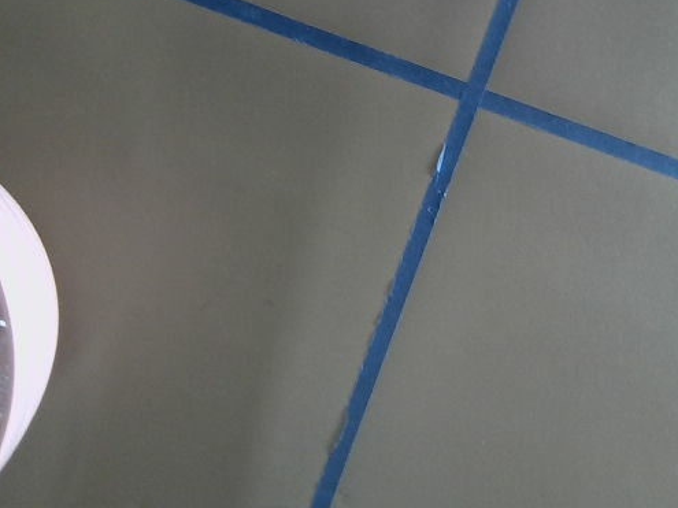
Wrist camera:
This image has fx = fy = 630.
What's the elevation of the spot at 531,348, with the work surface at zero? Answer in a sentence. Its height is 0.0 centimeters.
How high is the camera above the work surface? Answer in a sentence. The camera is at 33.0 centimeters.
